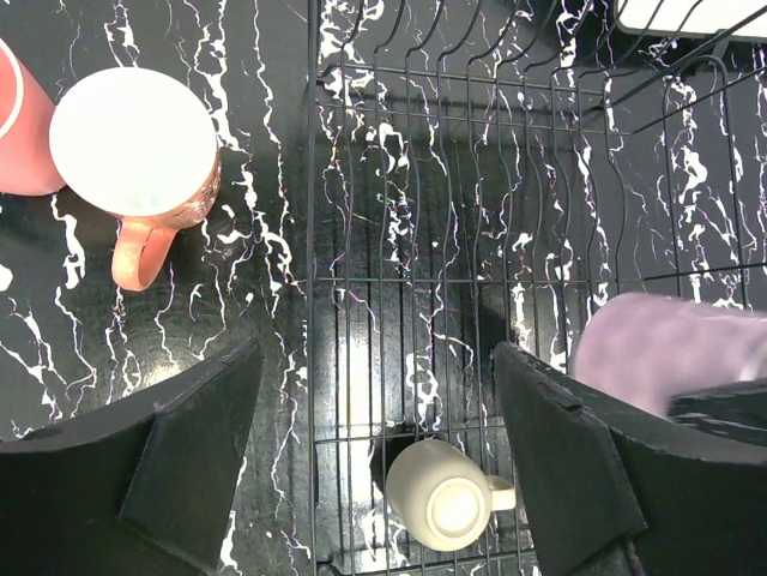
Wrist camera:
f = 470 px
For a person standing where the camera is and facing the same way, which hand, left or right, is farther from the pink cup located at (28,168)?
Right.
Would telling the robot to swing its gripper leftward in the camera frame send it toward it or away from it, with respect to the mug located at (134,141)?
Toward it.
